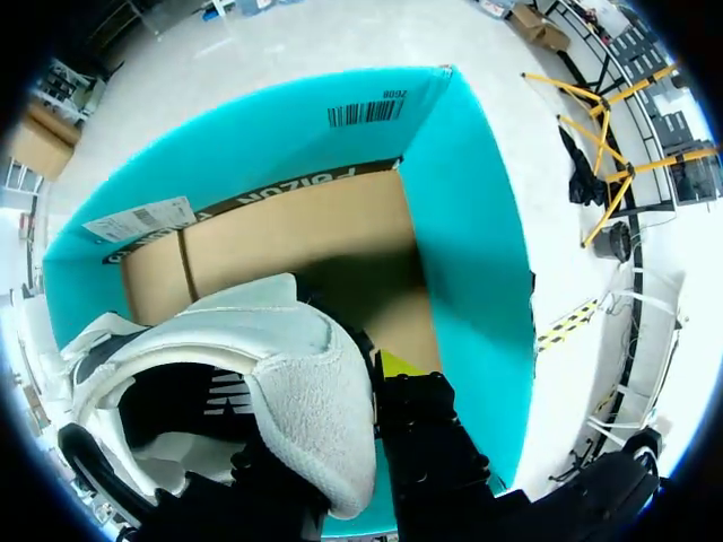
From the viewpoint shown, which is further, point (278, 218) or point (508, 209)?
point (278, 218)

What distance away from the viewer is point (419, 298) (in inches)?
9.26

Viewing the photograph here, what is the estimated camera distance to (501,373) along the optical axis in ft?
0.394

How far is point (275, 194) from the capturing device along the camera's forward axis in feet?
0.719

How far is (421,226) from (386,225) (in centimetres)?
3.7

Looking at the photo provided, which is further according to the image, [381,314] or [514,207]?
[381,314]

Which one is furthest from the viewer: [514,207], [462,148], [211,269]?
[211,269]

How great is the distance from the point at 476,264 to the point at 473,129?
0.252 feet

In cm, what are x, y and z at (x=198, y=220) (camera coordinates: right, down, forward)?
(-17.6, -4.9, 20.9)

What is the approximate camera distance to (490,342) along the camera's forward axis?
0.129 metres

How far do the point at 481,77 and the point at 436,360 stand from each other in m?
0.387

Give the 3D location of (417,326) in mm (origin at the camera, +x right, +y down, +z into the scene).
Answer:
(56, 62, 236)

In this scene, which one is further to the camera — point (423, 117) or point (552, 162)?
point (552, 162)

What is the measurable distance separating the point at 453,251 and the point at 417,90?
0.349 feet

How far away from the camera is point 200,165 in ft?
0.370

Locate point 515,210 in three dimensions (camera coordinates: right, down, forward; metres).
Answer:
(0.065, -0.024, 0.085)

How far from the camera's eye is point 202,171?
12.1 centimetres

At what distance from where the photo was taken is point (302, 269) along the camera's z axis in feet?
0.749

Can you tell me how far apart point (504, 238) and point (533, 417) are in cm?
39.1

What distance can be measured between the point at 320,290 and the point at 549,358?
1.126 feet

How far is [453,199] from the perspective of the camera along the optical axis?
5.39 inches

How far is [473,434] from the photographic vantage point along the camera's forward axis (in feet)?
0.548

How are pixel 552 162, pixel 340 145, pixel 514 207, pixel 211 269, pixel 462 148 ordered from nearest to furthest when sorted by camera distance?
pixel 514 207 → pixel 462 148 → pixel 340 145 → pixel 211 269 → pixel 552 162
